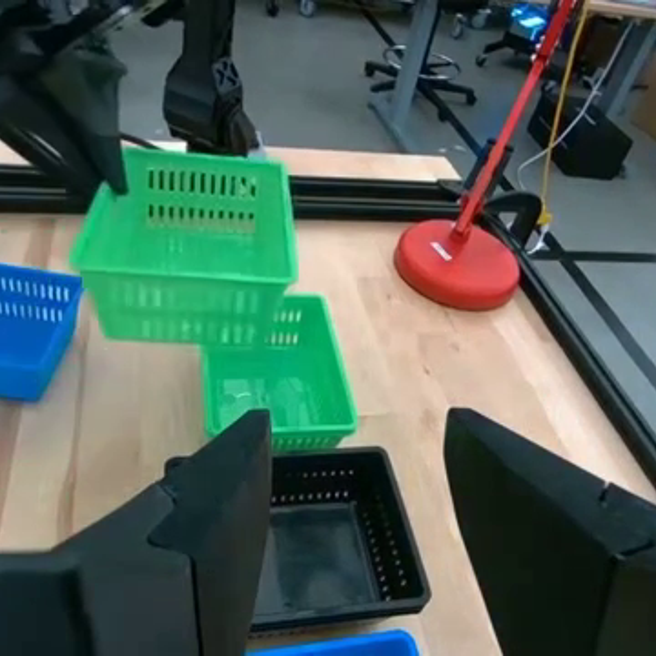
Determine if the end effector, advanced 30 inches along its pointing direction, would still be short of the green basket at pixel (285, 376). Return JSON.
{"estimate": false}
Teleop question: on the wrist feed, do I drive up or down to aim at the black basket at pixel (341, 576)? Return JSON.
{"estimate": "down"}
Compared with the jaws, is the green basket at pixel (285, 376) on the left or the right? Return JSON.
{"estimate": "left"}
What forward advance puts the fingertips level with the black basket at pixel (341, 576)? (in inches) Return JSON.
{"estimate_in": 9}
